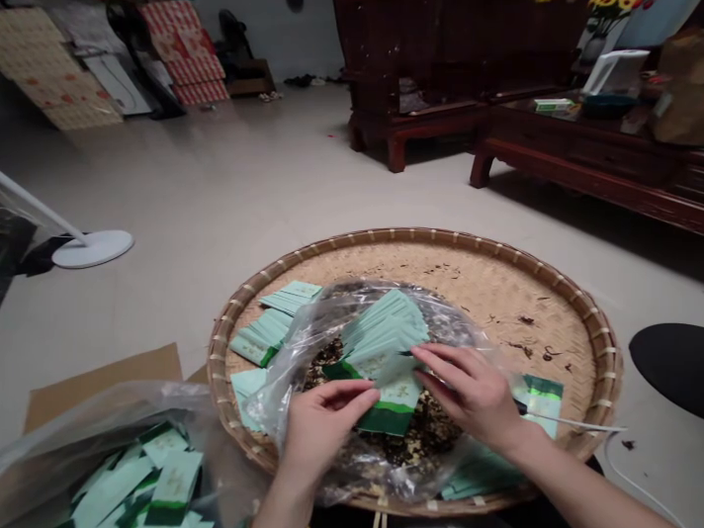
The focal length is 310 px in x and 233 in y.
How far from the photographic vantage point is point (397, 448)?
1.160 feet

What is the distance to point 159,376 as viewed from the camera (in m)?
0.672

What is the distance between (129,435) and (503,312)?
0.907 metres

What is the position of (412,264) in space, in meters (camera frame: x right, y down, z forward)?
(0.149, 0.004, 0.748)

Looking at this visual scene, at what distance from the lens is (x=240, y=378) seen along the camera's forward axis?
0.542 m

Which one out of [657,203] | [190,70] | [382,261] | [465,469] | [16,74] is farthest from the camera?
[190,70]

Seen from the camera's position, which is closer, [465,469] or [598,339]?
[465,469]

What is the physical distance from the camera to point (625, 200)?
1.174 m

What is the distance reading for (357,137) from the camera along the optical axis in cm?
232.1

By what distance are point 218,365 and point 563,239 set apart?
5.451 ft

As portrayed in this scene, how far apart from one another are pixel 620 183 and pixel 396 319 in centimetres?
129.9

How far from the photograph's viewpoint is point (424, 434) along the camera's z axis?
0.370 meters

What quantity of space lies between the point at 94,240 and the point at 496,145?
209.9 cm

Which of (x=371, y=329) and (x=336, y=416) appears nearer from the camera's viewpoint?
(x=336, y=416)

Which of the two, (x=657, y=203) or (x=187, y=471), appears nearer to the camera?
(x=187, y=471)

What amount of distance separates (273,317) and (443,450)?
0.410m

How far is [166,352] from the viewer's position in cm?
73.0

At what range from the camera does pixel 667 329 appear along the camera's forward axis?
0.901 m

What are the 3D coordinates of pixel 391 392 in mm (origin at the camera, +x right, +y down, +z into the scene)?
(42, 181, 318)

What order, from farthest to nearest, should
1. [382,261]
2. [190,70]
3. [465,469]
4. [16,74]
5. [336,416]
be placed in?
[190,70]
[16,74]
[382,261]
[465,469]
[336,416]

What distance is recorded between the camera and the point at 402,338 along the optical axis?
42.0cm

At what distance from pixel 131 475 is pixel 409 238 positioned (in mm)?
809

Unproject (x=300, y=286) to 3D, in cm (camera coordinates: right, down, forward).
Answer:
(-11.7, 7.2, 72.8)
